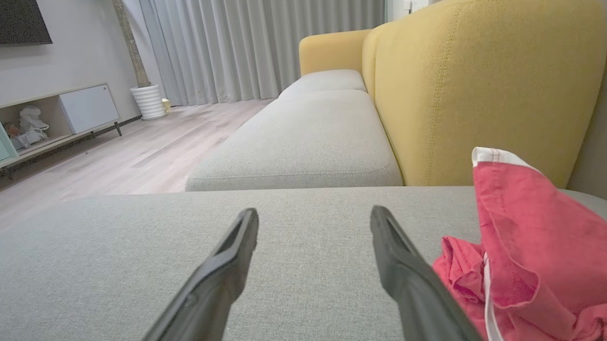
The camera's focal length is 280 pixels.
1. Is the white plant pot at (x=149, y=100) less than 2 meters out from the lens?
no
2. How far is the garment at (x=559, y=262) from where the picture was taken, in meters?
0.169 meters, roughly.
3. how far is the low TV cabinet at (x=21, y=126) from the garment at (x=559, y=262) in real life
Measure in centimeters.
Straight line: 306.9 centimeters.
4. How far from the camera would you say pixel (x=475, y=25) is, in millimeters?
Looks like 466 millimeters.
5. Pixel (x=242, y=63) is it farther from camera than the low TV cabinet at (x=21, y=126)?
yes
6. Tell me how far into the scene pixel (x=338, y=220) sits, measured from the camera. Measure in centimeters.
Around 38.1 centimeters.
